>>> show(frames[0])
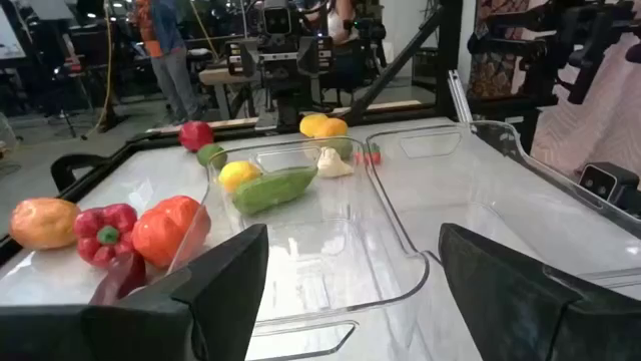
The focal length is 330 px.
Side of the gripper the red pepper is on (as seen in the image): left
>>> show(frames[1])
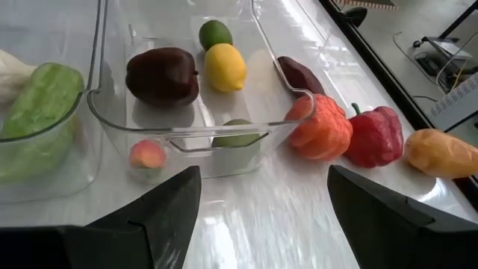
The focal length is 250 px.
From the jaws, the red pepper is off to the right as seen in the photo.
